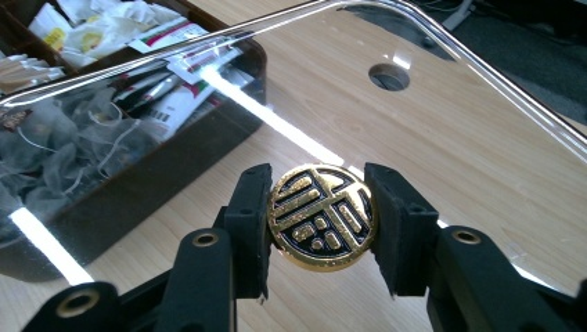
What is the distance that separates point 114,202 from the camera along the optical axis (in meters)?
0.20

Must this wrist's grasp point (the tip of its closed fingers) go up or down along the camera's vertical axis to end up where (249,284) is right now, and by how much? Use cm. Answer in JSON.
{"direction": "down", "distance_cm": 2.2}

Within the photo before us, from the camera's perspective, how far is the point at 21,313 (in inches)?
7.79

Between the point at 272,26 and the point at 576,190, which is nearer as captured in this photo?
the point at 576,190

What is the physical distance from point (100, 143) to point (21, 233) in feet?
0.23

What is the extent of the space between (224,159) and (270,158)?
0.04m

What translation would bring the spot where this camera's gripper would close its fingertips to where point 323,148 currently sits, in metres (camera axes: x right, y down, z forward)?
(0.020, -0.023, 0.179)

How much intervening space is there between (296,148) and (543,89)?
1604mm

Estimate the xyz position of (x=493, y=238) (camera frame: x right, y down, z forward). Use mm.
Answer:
(169, 61, 251)

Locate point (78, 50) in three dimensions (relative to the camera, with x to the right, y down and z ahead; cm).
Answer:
(-20.3, -10.9, 28.2)

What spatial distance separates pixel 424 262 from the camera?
0.07 meters

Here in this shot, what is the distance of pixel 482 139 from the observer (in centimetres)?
31.3

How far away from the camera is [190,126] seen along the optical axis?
0.22m

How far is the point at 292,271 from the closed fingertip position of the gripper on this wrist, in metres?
0.14

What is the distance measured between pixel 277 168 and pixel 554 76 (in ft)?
5.76

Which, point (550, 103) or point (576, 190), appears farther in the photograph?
point (550, 103)

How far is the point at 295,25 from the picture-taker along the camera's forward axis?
1.329ft

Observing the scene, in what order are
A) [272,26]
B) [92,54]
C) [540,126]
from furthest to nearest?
[272,26]
[540,126]
[92,54]

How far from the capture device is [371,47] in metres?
0.39

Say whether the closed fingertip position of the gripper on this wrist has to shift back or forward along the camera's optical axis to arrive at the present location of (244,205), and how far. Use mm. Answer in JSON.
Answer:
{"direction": "back", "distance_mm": 38}

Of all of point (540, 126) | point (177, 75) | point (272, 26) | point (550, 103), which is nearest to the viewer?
point (177, 75)

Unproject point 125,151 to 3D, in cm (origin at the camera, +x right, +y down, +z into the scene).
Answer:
(-11.8, -1.0, 21.0)

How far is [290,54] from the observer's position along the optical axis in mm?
369

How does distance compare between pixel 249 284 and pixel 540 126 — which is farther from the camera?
pixel 540 126

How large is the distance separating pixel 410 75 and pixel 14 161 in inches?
15.02

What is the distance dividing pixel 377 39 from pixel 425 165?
0.20 meters

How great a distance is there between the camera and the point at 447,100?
0.34 m
